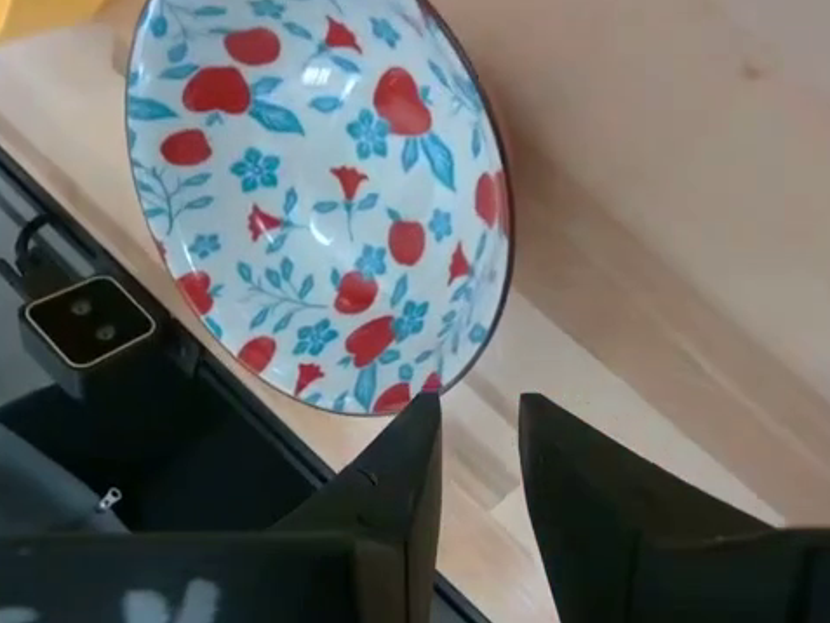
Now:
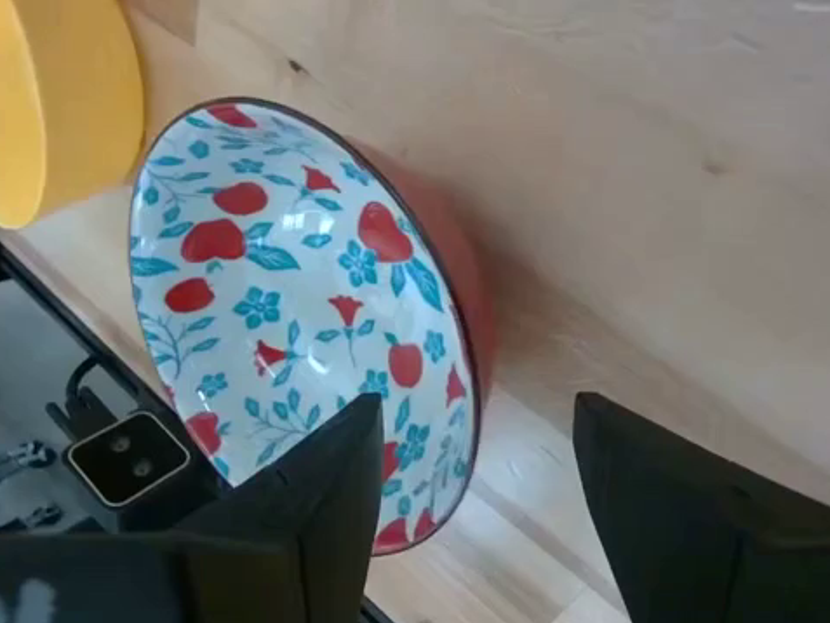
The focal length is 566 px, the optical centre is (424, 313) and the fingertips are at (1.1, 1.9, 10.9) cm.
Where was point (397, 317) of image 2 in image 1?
[403, 194]
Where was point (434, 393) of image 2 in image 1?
[435, 271]
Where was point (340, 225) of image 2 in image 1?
[353, 90]
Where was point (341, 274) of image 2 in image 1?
[348, 143]
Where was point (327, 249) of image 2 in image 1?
[337, 115]
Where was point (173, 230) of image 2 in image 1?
[176, 71]
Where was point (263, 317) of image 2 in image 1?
[260, 181]
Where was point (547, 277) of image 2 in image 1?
[563, 168]
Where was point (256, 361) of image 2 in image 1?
[251, 225]
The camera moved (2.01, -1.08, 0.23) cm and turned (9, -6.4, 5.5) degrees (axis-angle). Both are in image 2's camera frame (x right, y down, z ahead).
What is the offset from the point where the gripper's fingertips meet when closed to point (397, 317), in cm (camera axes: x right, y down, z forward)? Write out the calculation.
In image 1: (403, 194)
Lens distortion: small
Corrected for the turn = (403, 194) rotated by (-9, 6.4, -5.5) degrees = (459, 284)
Parallax in x = 459 - 397 = 62 px
Pixels from centre = 459 - 424 = 35 px
Depth = (focal length × move right - pixels from centre × move ahead) / parallax = (566 × 2.01 - 35 × 0.23) / 62 = (1137.66 - 8.05) / 62 = 1129.61 / 62 = 18.2 cm
Right of the camera = (x - centre x) × depth / focal length = (397 - 424) × 18.2 / 566 = -0.9 cm
Down from the camera = (y - centre y) × depth / focal length = (317 - 313) × 18.2 / 566 = 0.1 cm
From the fingertips = (right, down, depth) - fingertips = (-0.9, 0.1, 18.2) - (1.1, 1.9, 10.9) = (-2.0, -1.8, 7.3) cm
Between the fingers? no
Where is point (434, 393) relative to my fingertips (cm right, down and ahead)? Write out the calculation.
In image 1: (435, 271)
Lens distortion: small
Corrected for the turn = (435, 271) rotated by (-9, 6.4, -5.5) degrees = (499, 356)
Parallax in x = 499 - 434 = 65 px
Pixels from centre = 499 - 424 = 75 px
Depth = (focal length × move right - pixels from centre × move ahead) / parallax = (566 × 2.01 - 75 × 0.23) / 65 = (1137.66 - 17.25) / 65 = 1120.41 / 65 = 17.2 cm
Right of the camera = (x - centre x) × depth / focal length = (434 - 424) × 17.2 / 566 = 0.3 cm
Down from the camera = (y - centre y) × depth / focal length = (393 - 313) × 17.2 / 566 = 2.4 cm
From the fingertips = (right, down, depth) - fingertips = (0.3, 2.4, 17.2) - (1.1, 1.9, 10.9) = (-0.8, 0.5, 6.3) cm
Between the fingers? no
